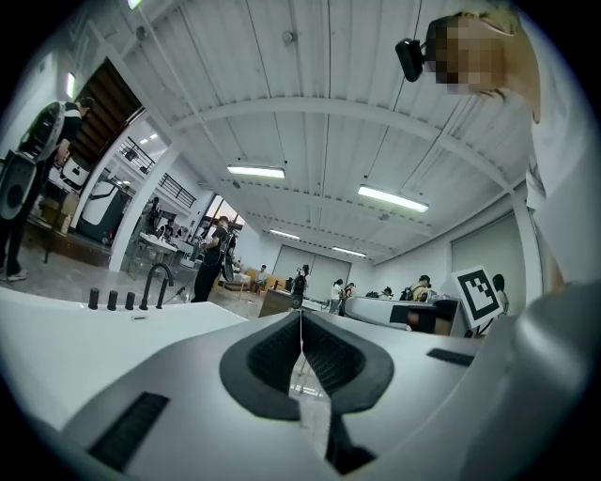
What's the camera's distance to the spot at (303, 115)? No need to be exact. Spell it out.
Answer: one hundred forty-four centimetres
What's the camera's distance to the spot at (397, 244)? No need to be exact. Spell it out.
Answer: three hundred ninety centimetres
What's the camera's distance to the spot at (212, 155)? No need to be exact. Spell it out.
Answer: two hundred fifty-five centimetres
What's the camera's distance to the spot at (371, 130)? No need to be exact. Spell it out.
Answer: one hundred thirty-six centimetres
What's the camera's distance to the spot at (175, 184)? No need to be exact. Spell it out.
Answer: six hundred four centimetres
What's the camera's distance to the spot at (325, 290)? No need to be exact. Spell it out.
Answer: five hundred thirty-eight centimetres
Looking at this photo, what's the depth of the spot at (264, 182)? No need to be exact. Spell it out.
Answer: three hundred thirteen centimetres
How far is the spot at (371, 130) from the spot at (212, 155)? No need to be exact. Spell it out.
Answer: three hundred eight centimetres
